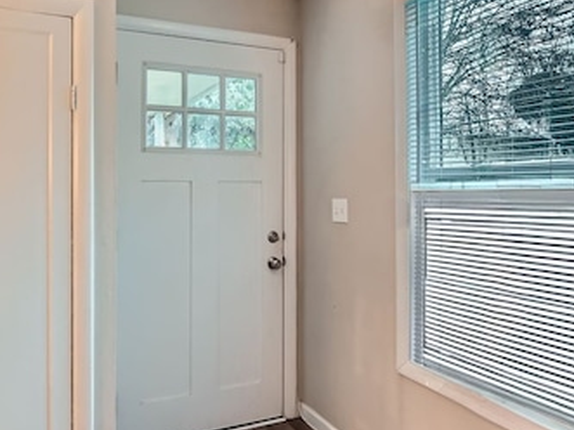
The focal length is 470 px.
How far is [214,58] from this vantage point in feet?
8.21

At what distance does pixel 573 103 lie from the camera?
5.01 ft

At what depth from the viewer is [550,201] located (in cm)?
160

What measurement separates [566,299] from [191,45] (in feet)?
6.52

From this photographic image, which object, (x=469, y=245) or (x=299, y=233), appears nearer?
(x=469, y=245)

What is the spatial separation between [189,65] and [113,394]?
5.46 feet

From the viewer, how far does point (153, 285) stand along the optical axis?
2.38 m

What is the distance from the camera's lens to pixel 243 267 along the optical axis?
2651 millimetres

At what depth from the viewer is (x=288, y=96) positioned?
2.74 m

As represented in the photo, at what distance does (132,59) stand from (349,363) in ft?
6.21

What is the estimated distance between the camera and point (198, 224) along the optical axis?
2.50 m

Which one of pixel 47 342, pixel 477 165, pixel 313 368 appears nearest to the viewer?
pixel 47 342

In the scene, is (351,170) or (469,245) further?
(351,170)

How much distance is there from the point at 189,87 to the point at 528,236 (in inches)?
67.0

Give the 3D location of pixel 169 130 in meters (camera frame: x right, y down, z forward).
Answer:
(-0.64, -0.45, 2.40)

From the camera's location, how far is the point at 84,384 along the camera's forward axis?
61.4 inches

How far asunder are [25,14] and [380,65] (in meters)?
1.50

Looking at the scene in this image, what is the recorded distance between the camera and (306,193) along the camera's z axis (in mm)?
2772

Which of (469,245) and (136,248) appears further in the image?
(136,248)

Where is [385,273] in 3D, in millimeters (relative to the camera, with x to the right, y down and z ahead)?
(423, 258, 2196)

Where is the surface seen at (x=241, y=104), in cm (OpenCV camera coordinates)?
(-27, -63, 262)

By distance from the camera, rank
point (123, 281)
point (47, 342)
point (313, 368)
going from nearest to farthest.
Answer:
point (47, 342) < point (123, 281) < point (313, 368)

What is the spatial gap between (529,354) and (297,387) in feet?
4.92
